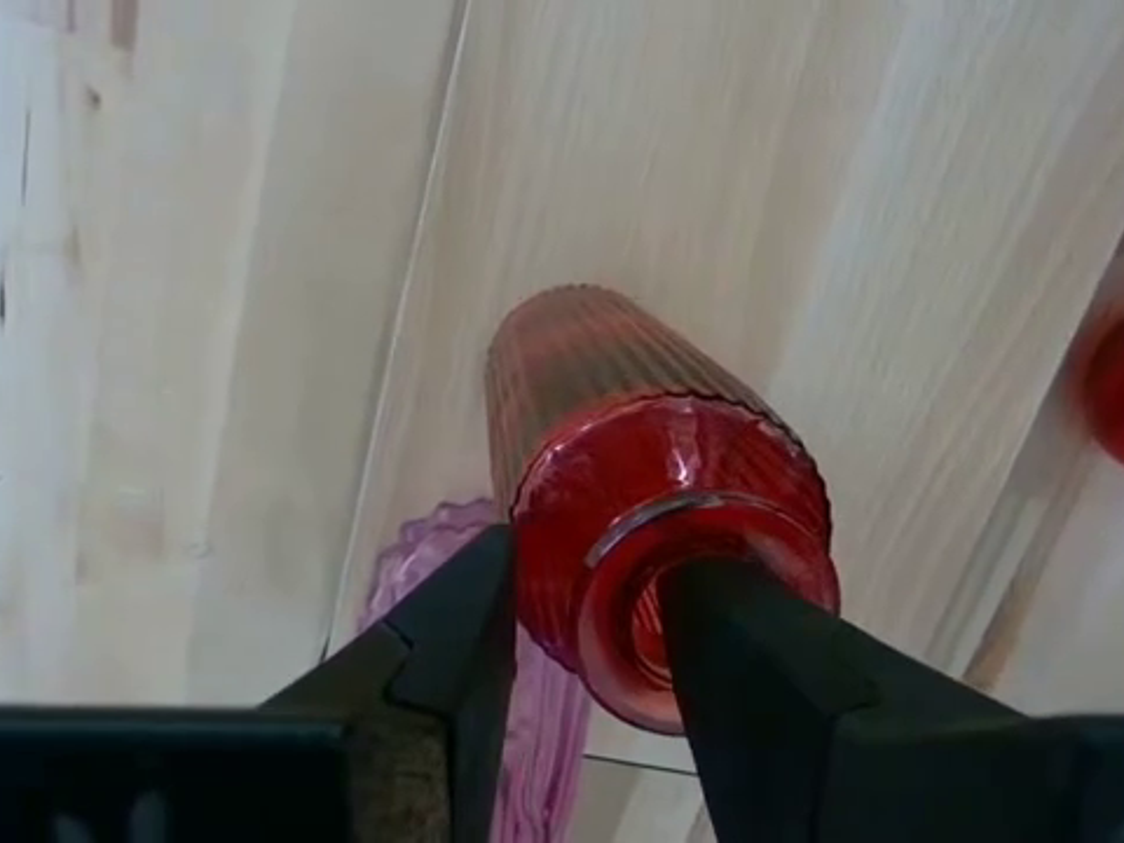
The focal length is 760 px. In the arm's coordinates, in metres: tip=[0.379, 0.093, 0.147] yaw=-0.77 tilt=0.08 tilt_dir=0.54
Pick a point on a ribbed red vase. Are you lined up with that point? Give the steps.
Ribbed red vase: at (640, 446)
Where the gripper would land: (597, 559)
Gap right in the image ≈ 0.005 m
Gap up in the image ≈ 0.018 m
Image right, in the arm's axes = (cos(yaw), sin(yaw)) = (cos(-0.77), sin(-0.77)) = (0.718, -0.696)
Image up, in the arm's axes = (-sin(yaw), cos(yaw)) = (0.696, 0.718)
Move = gap right * image right + gap up * image up = 0.005 * (0.718, -0.696) + 0.018 * (0.696, 0.718) = (0.016, 0.009) m
Goal = tip + move = (0.379, 0.093) + (0.016, 0.009) = (0.395, 0.102) m
Length of the move = sqrt(0.016^2 + 0.009^2) = 0.018 m
Lined up (within 0.02 m)? 0.018 < 0.02, so yes
